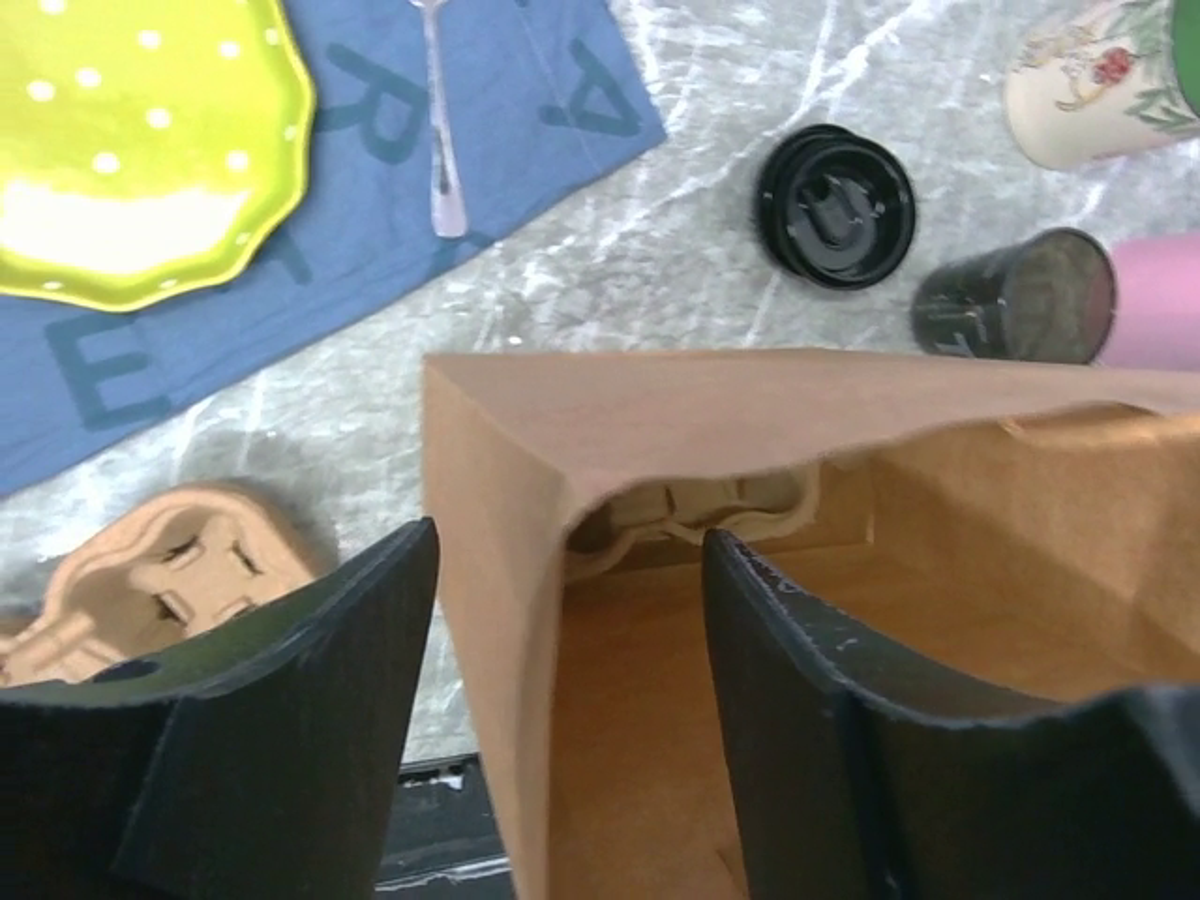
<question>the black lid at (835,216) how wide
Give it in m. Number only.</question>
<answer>0.100</answer>
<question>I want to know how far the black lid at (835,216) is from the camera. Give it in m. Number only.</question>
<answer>0.447</answer>
